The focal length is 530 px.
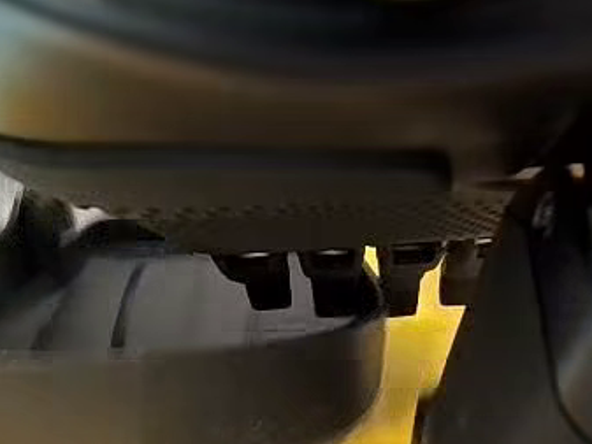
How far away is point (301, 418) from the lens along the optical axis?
0.372 feet

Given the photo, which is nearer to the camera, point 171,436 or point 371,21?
point 371,21

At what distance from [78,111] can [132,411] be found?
0.211ft

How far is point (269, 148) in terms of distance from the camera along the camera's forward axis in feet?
0.214

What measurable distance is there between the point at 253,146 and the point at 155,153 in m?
0.012

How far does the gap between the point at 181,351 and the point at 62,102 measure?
5.5 centimetres

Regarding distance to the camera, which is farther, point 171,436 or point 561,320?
point 171,436

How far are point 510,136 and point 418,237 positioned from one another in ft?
0.107

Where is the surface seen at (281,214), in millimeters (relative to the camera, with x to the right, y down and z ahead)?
(-2, -1, 83)

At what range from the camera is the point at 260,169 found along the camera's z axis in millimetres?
68

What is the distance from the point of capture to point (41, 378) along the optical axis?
10.2 cm

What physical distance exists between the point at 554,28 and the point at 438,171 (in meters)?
0.021

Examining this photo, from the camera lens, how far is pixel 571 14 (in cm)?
5.1

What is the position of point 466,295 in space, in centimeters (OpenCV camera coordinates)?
(3.5, 1.5, 10.6)

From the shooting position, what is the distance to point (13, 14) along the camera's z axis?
2.23 inches

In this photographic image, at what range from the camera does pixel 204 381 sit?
0.342 feet

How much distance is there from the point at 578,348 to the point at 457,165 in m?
0.027

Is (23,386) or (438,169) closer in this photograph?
(438,169)

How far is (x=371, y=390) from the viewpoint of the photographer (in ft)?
0.419

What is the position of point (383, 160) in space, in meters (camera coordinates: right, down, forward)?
(0.011, -0.007, 0.066)

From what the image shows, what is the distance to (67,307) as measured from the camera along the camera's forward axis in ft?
0.679
